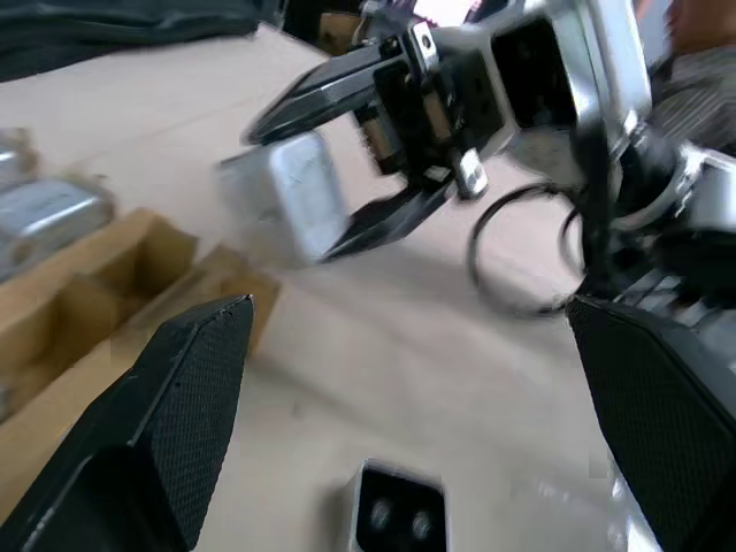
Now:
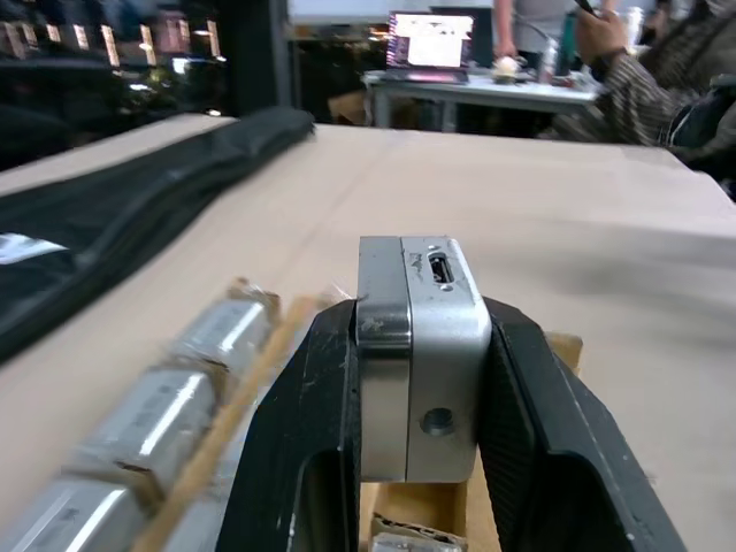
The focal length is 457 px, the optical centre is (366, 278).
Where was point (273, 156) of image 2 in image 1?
[192, 38]
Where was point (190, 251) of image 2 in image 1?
[33, 92]
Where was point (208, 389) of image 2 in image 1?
out of view
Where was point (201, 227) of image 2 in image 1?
[64, 75]
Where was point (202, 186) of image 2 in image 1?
[82, 35]
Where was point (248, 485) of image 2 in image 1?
on the gripper
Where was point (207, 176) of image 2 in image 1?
[91, 26]
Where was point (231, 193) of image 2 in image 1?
[122, 56]
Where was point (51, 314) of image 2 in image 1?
out of view
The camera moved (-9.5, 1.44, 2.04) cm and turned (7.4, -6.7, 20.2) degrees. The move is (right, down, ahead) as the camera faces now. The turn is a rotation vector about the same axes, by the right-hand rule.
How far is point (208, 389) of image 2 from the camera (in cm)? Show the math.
In image 1: out of view, so can't triangulate
Estimated depth ~ 16.4 cm
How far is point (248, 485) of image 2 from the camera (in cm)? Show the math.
In image 1: it moves with the camera, so can't triangulate
Estimated depth ~ 5.6 cm
